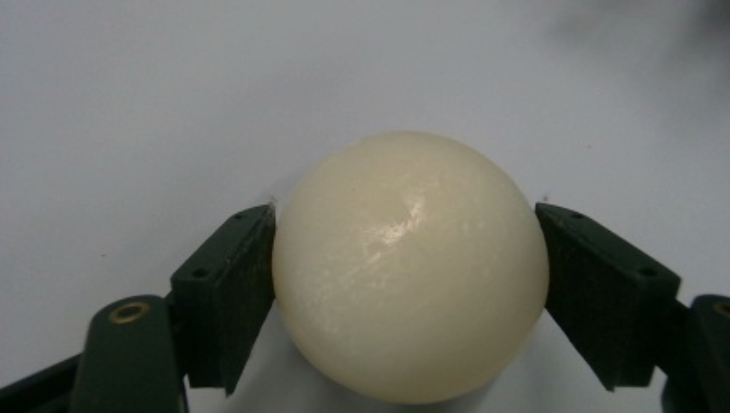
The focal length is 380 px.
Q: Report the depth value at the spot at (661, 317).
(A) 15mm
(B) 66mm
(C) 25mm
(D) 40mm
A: (B) 66mm
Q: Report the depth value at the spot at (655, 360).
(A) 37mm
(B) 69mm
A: (B) 69mm
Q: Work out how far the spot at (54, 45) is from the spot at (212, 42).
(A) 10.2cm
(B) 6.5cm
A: (B) 6.5cm
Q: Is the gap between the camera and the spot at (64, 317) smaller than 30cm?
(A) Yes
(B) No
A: (A) Yes
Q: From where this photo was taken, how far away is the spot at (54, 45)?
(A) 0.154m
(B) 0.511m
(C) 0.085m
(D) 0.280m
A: (A) 0.154m
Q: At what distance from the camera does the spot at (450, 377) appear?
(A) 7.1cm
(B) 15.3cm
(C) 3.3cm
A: (A) 7.1cm
